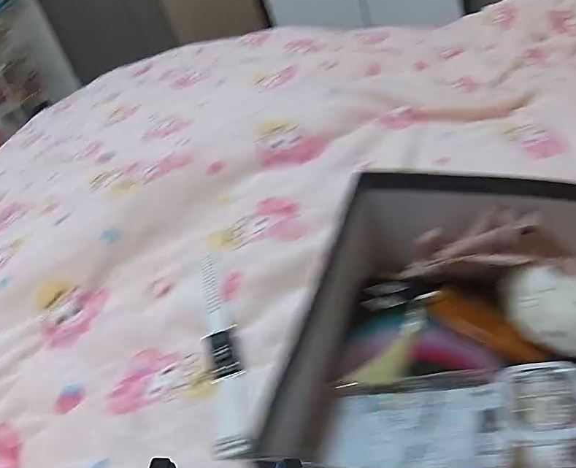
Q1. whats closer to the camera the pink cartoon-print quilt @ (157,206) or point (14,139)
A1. pink cartoon-print quilt @ (157,206)

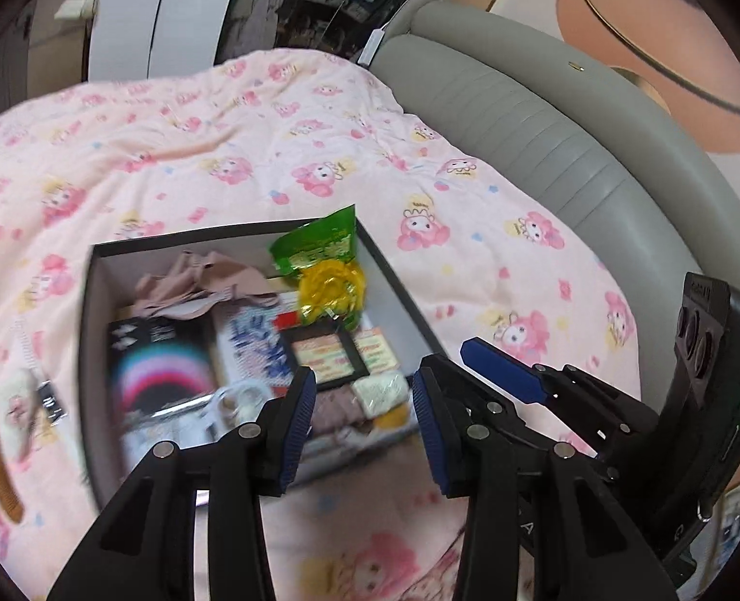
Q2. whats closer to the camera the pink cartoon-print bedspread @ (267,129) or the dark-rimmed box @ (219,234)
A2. dark-rimmed box

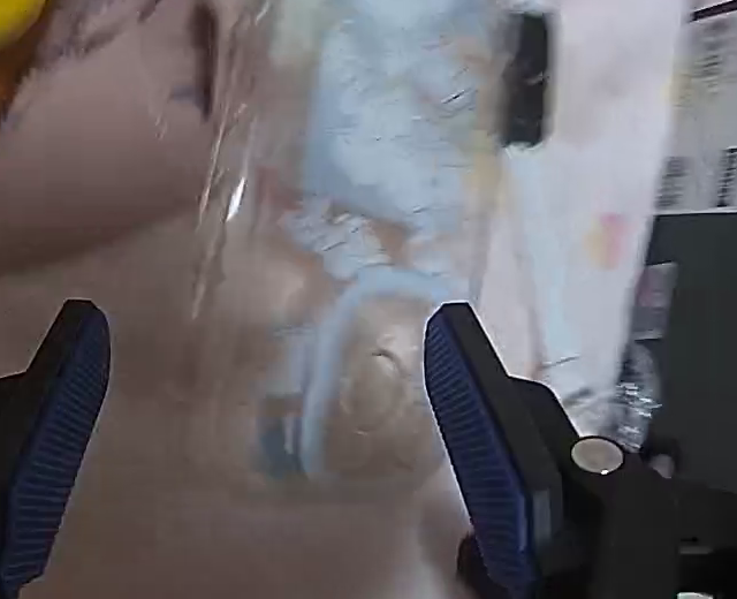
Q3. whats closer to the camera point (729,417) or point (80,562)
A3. point (80,562)

